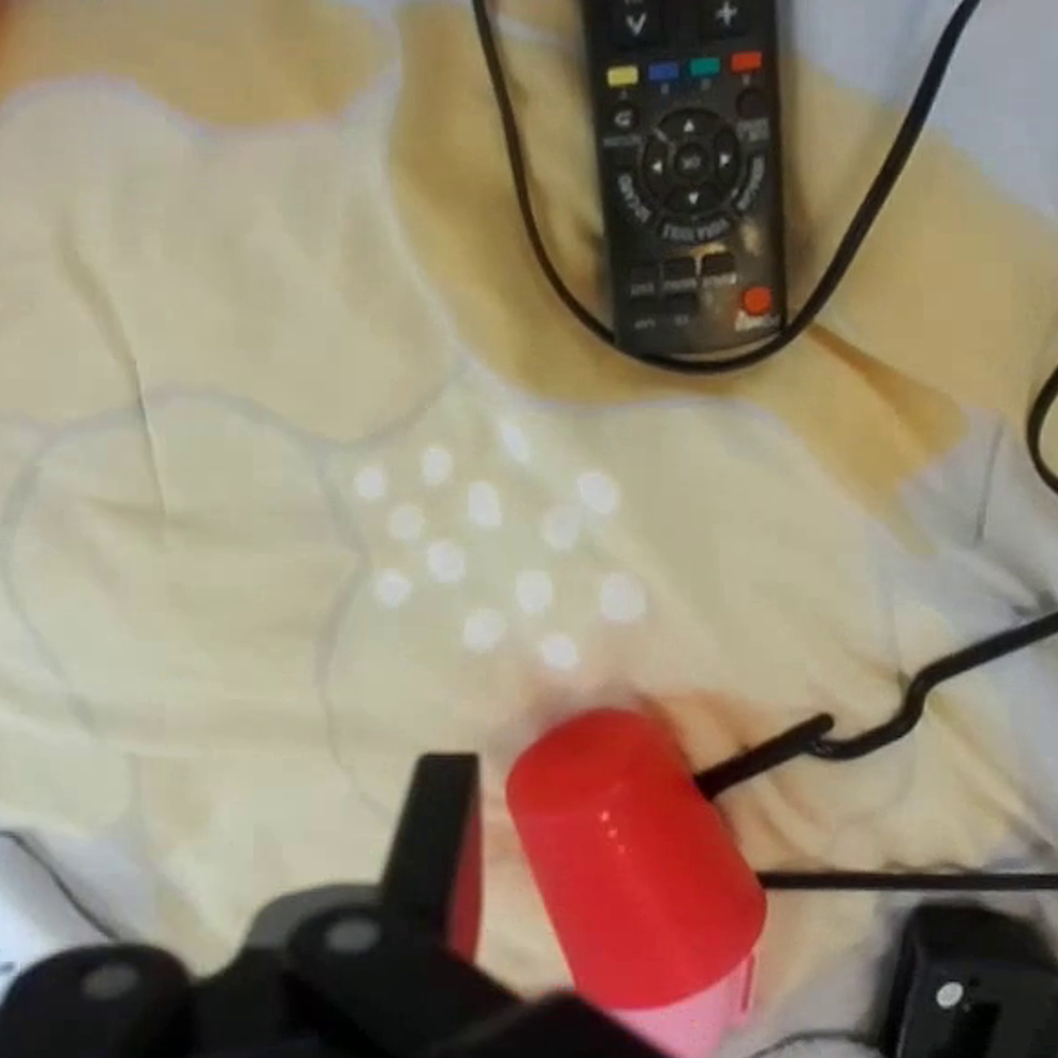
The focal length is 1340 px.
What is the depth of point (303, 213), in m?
0.38
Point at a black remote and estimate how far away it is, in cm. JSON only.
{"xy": [667, 179], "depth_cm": 36.0}
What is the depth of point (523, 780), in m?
0.46
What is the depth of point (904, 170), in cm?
36.7
